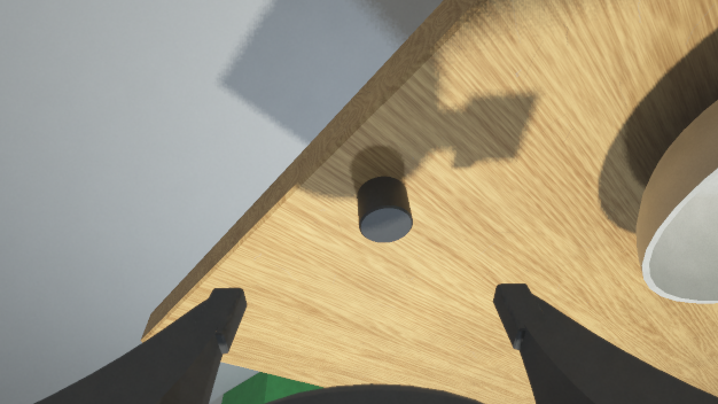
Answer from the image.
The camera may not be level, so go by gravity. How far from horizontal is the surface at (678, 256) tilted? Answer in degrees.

57

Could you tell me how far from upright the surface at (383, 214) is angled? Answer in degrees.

88

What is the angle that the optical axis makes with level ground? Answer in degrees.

47

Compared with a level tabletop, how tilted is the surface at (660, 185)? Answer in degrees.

63

